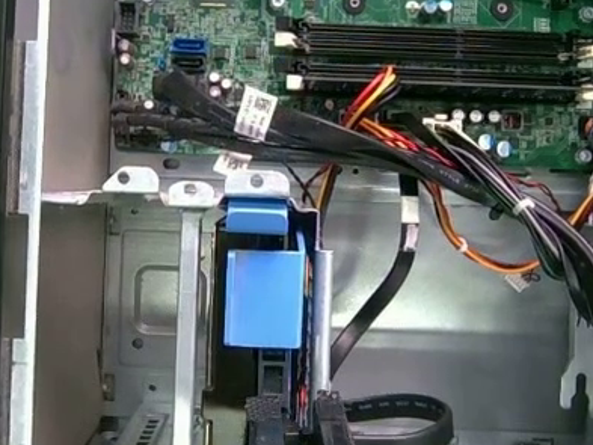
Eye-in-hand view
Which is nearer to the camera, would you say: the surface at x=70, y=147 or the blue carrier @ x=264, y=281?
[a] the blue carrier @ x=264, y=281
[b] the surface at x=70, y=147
[a]
